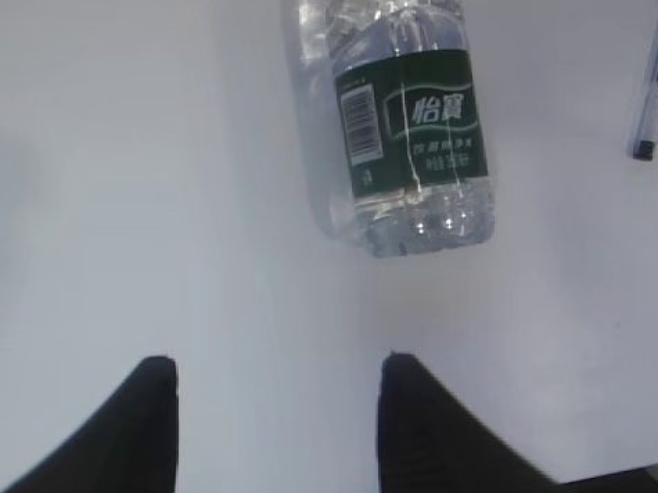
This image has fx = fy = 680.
Is the bottle seen at (396, 33) less than 30 centimeters away from the gripper tips or not?
a. Yes
b. No

a. Yes

